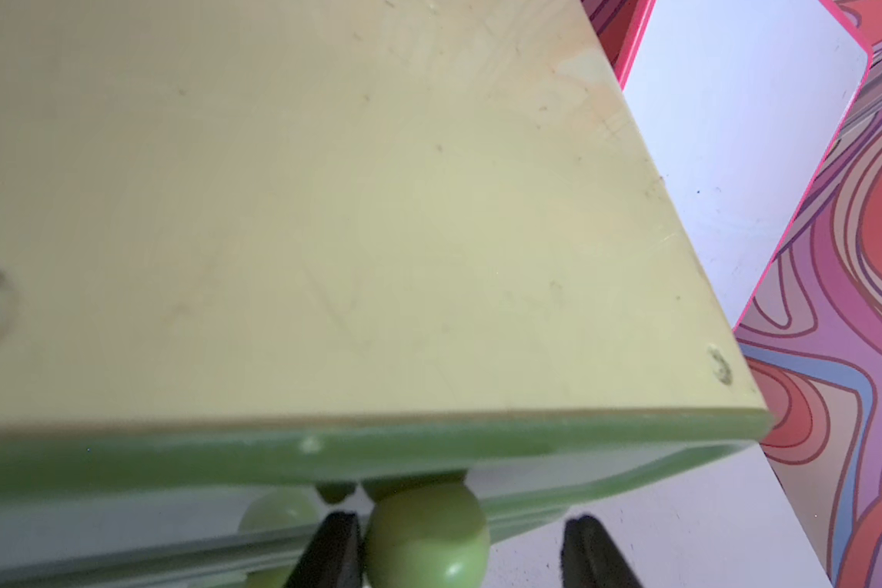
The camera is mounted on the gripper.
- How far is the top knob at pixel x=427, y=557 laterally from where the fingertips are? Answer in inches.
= left by 0.3
